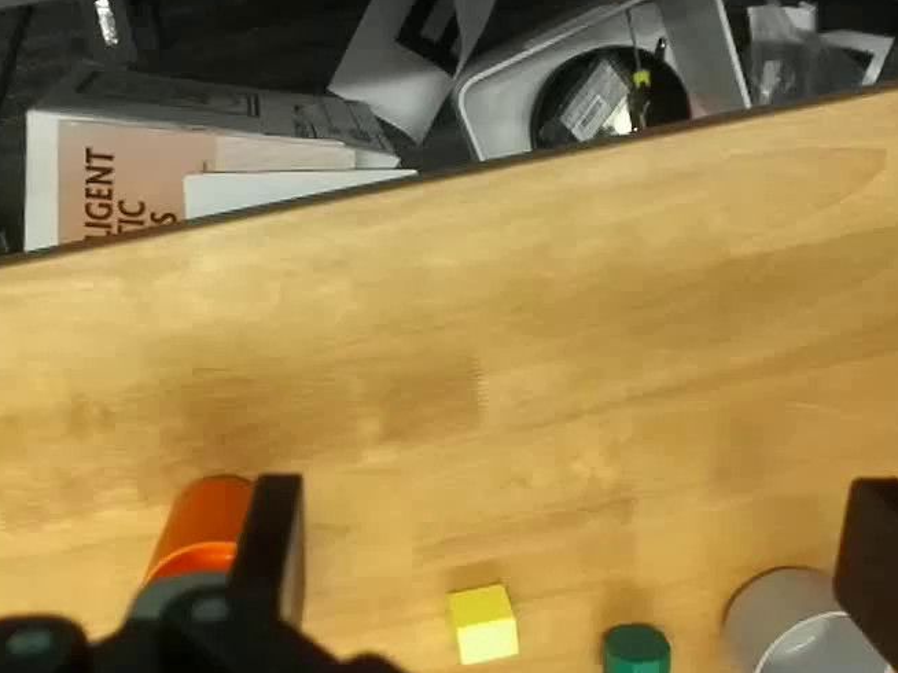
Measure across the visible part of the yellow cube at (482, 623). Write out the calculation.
True size ≈ 4.2 cm
Edge pixels: (476, 588), (490, 660)
Apparent size = √((490 − 476)² + (660 − 588)²) = 73 px
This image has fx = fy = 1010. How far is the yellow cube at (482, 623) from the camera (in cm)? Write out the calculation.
Depth = focal length × true size / apparent size = 1010 × 4.2 / 73 = 58.1 cm
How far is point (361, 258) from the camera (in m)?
0.508
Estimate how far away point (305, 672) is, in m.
0.098
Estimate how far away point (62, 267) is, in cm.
49.1
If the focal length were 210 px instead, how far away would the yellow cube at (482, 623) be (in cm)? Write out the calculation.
Depth = focal length × true size / apparent size = 210 × 4.2 / 73 = 12.1 cm
